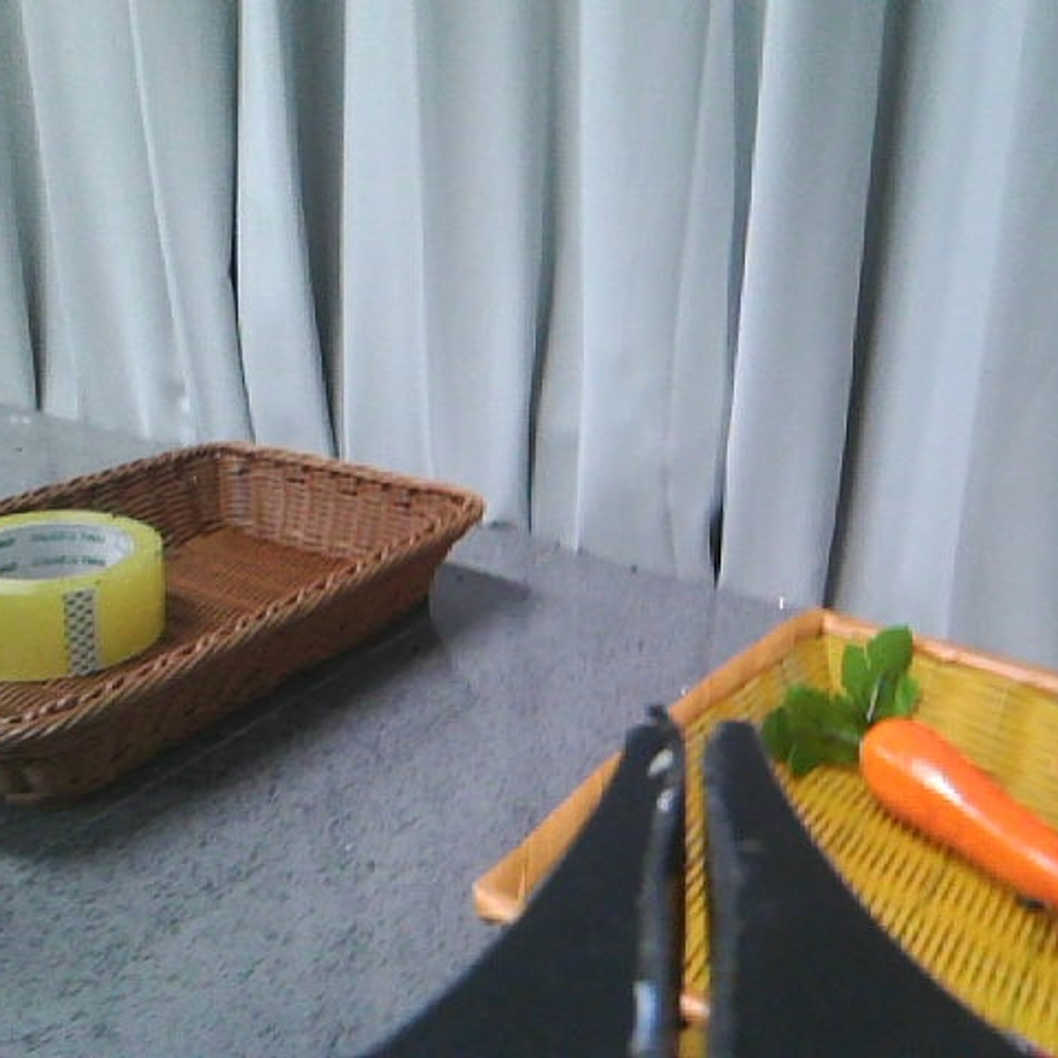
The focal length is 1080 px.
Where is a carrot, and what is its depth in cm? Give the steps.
Location: (926, 783)
Edge pixels: (979, 866), (1026, 810)
Span in the image = sqrt((1026 - 979)^2 + (866 - 810)^2) = 73 px
Real span: about 3.1 cm
Depth = focal length * real span / span in the image = 1080 * 3.1 / 73 = 45.9 cm
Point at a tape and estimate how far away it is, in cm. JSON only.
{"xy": [65, 583], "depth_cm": 55.0}
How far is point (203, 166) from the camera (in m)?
0.843
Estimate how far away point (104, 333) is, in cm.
95.7
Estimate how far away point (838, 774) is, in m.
0.540
